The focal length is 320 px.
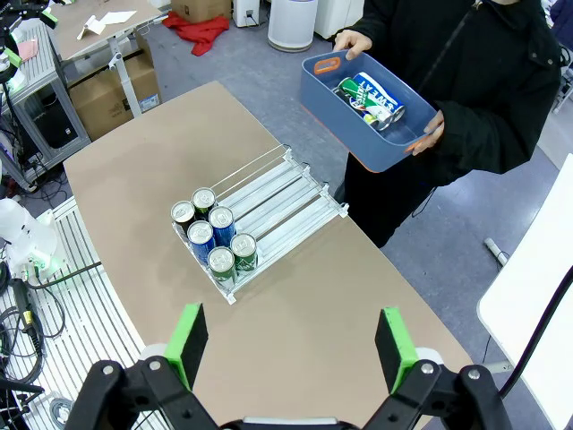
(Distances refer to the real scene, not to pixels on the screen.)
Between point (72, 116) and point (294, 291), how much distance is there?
1.747 meters

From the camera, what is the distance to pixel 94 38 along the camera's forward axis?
127.2 cm

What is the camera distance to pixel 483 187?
82.32 inches

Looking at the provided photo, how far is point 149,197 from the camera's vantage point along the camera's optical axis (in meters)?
0.814

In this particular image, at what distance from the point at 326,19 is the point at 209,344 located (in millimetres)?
2733

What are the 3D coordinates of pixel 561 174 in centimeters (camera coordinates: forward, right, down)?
(101.7, 120.3, -22.0)

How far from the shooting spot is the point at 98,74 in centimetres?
171.2

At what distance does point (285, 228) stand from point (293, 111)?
161.5 centimetres

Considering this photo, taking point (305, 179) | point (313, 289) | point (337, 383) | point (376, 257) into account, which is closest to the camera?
point (337, 383)

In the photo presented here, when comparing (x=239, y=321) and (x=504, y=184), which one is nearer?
(x=239, y=321)

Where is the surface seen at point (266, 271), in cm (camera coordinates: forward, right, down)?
(75.0, -4.5, 11.0)

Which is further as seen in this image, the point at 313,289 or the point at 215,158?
the point at 215,158

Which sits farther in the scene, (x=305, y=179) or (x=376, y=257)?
(x=305, y=179)

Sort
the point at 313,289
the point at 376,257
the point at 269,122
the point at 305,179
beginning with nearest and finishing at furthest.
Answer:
the point at 313,289 < the point at 376,257 < the point at 305,179 < the point at 269,122

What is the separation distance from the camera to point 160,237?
76.7 cm

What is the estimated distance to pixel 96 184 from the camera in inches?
32.18

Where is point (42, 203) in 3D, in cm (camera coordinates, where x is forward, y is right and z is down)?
(169.9, -160.4, -13.9)

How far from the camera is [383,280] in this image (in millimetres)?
762

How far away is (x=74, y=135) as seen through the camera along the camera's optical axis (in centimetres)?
171.1

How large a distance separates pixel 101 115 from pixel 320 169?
4.873 feet

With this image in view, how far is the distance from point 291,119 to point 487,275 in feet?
5.566

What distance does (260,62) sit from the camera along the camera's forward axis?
7.897 ft

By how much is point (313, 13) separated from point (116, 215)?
7.624 feet
